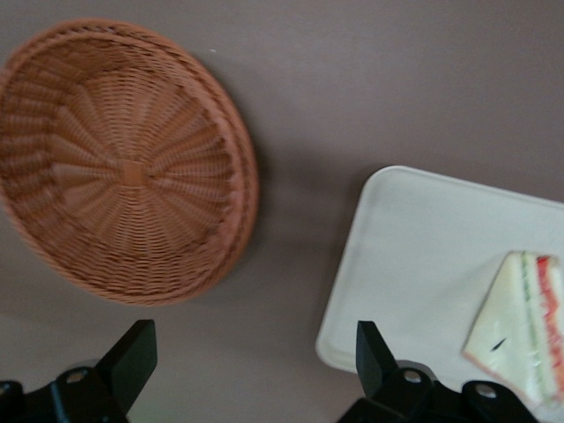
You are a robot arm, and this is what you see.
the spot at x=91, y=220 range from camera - 0.408 metres
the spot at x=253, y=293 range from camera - 0.425 metres
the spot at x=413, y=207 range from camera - 0.364 metres
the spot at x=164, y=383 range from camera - 0.491 metres
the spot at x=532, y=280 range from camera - 0.350 metres
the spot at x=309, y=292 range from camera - 0.415 metres
